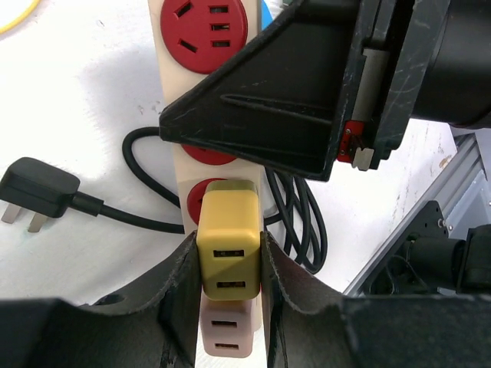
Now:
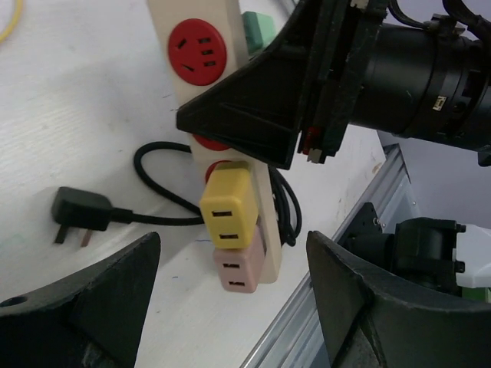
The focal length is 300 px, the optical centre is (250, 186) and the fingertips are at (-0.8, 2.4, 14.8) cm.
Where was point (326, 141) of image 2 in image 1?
[381, 135]
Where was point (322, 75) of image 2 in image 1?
[380, 31]
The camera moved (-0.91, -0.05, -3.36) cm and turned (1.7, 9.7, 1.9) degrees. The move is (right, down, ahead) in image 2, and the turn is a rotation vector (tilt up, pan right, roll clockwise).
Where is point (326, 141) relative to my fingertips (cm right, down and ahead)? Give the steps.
Same point in image 1: (381, 135)
Lens distortion: small
Without the rotation = (381, 135) rotated by (-1.7, -9.7, -1.9) degrees = (322, 143)
Disparity in x = 322 - 326 = -4 px, too small to triangulate
Depth ~ 16.1 cm
Right of the camera = (x - centre x) * depth / focal length = (326 - 250) * 16.1 / 300 = 4.1 cm
Down from the camera = (y - centre y) * depth / focal length = (141 - 186) * 16.1 / 300 = -2.4 cm
From the fingertips = (right, down, depth) - fingertips = (4.1, -2.4, 16.1) - (-0.8, 2.4, 14.8) = (4.9, -4.8, 1.3) cm
Between the fingers? no
